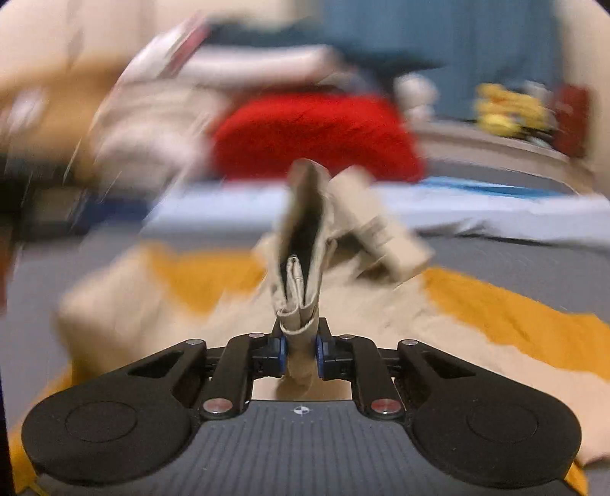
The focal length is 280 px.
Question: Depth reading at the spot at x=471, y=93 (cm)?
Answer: 133.8

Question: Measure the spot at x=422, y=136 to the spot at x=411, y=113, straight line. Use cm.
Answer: 11.8

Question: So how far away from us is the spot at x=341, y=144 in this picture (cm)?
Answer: 64.9

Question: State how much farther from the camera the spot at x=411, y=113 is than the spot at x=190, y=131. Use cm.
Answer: 27.5

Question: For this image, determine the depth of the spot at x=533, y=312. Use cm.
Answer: 31.5

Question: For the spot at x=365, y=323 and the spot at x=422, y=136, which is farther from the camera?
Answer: spot at x=422, y=136

